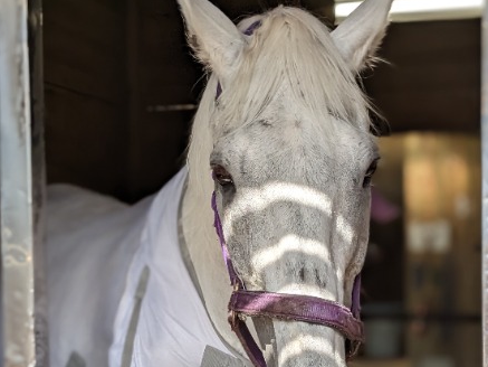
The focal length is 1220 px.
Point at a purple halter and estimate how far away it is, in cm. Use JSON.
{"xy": [284, 302], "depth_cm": 172.5}
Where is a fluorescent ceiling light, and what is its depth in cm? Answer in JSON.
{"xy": [472, 0], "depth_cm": 402.9}
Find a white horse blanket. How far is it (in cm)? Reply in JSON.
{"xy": [118, 331], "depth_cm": 225.4}
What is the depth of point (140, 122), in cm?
326.2
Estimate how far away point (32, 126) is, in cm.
201.5
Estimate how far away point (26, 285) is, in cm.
199.7
